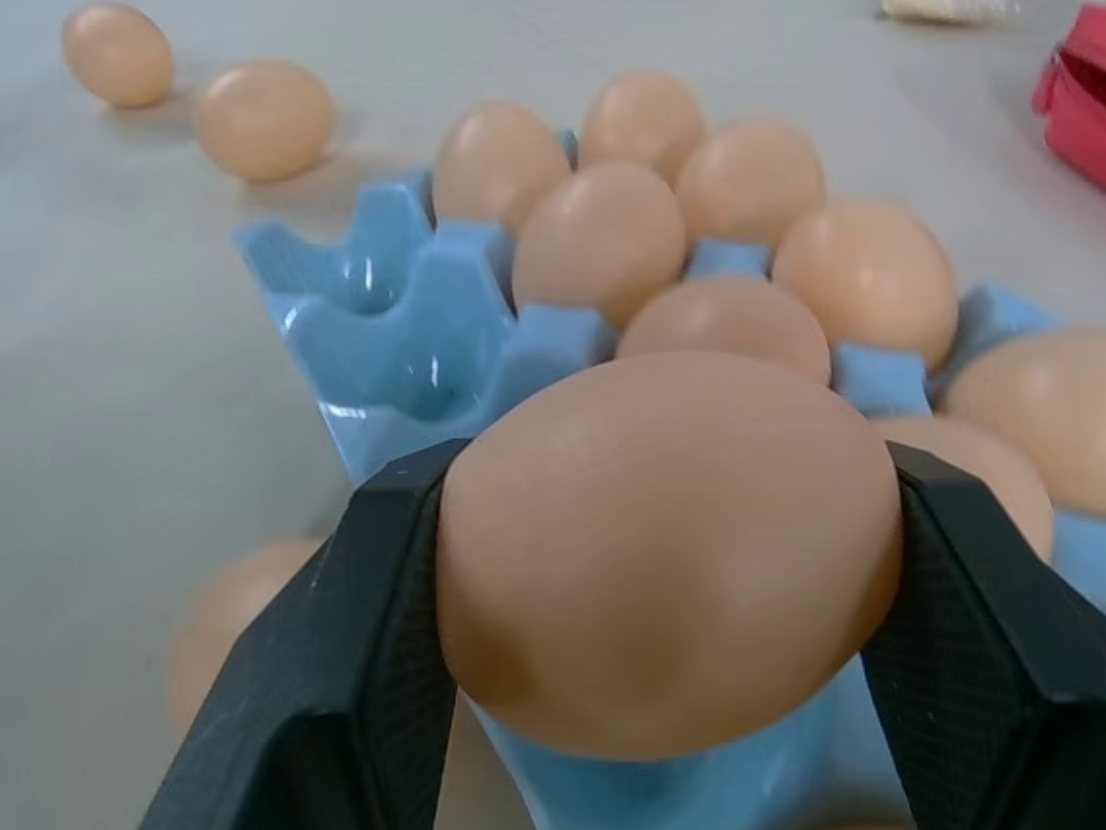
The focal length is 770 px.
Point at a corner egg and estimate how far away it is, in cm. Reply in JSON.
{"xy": [668, 507], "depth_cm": 7.2}
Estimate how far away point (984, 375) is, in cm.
14.8
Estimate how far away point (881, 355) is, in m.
0.155
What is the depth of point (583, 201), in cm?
18.2
